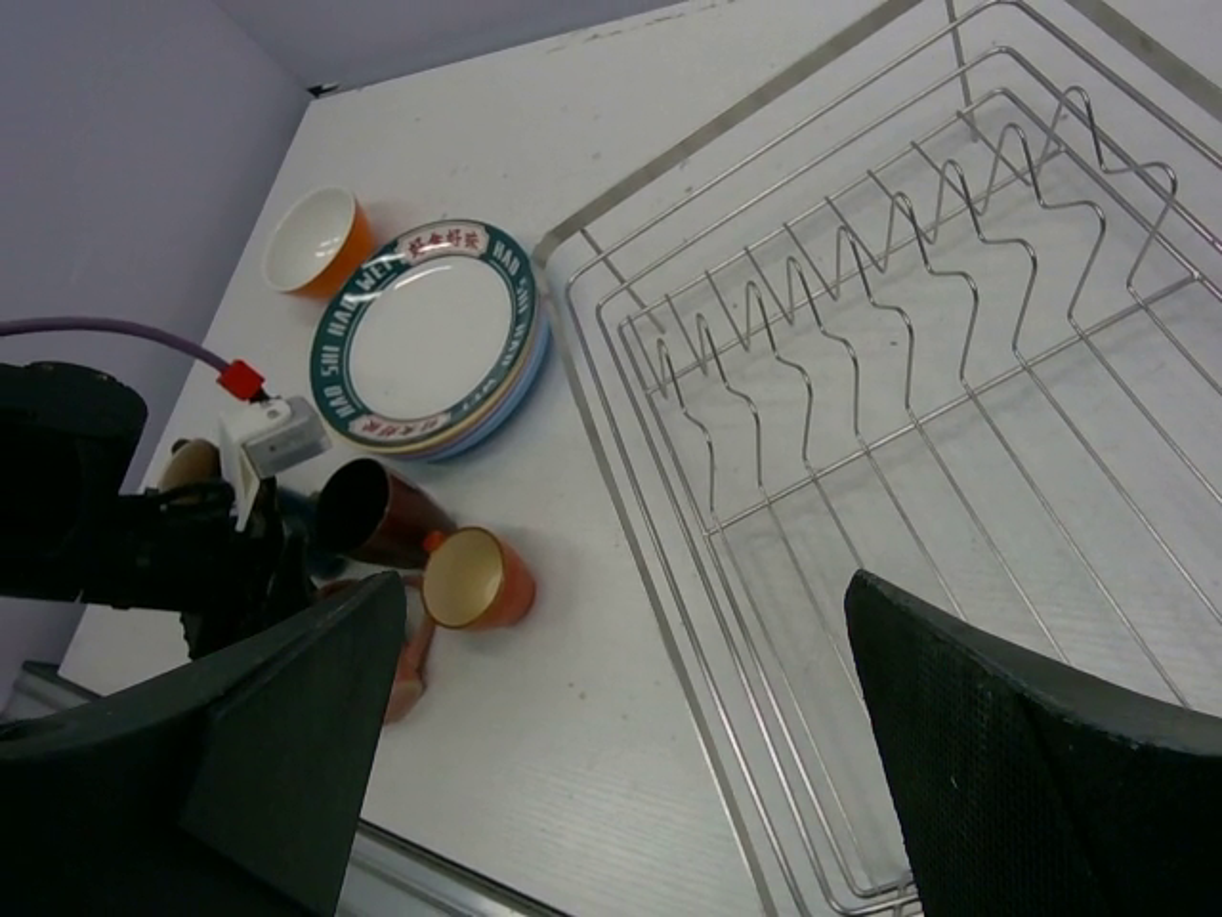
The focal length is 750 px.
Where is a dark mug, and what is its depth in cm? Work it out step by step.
Location: (375, 516)
Edges: (324, 487), (427, 556)
Span in pixels = √((427 − 324)² + (556 − 487)²) = 124 px
Actual span ≈ 8.6 cm
Distance = focal length × actual span / span in pixels = 750 × 8.6 / 124 = 52.0 cm
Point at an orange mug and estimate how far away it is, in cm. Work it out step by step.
Location: (478, 587)
Edges: (421, 578), (531, 578)
Span in pixels = 531 − 421 = 110 px
Actual span ≈ 7.0 cm
Distance = focal length × actual span / span in pixels = 750 × 7.0 / 110 = 47.7 cm
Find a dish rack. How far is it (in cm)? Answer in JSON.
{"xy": [902, 339], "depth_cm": 43.9}
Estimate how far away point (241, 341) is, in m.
0.780
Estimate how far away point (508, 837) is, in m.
0.444
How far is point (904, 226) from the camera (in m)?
0.463
